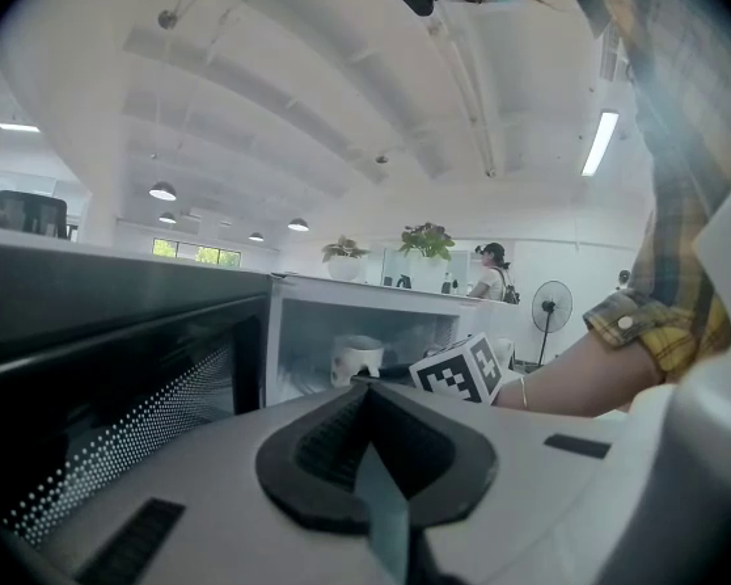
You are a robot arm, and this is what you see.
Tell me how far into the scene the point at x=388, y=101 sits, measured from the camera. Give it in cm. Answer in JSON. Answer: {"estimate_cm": 210.8}
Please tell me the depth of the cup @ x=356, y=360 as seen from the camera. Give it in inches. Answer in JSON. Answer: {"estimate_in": 12.8}
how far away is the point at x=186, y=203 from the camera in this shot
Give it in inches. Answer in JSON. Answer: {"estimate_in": 164.6}
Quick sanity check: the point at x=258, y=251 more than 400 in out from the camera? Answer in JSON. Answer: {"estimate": false}
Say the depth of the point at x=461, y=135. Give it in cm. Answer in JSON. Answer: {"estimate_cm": 246.8}
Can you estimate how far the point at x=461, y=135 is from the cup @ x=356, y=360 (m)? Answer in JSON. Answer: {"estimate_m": 3.749}
